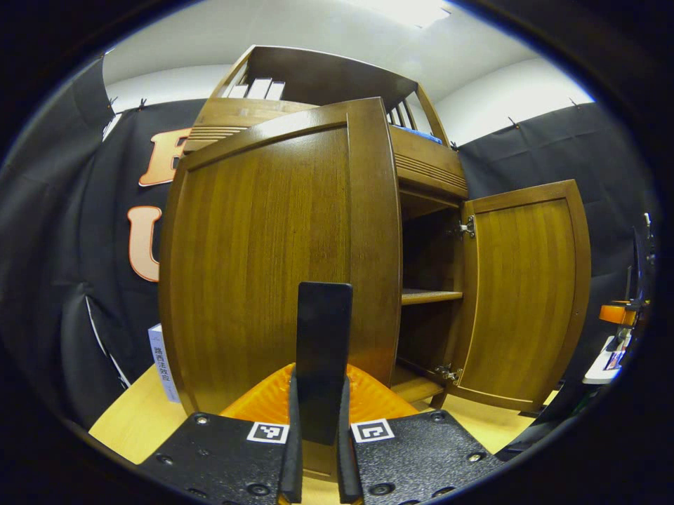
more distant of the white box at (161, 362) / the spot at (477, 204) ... the spot at (477, 204)
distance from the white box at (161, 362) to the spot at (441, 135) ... 71.9 centimetres
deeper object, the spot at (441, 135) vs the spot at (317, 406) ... the spot at (441, 135)
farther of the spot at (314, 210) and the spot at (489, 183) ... the spot at (489, 183)
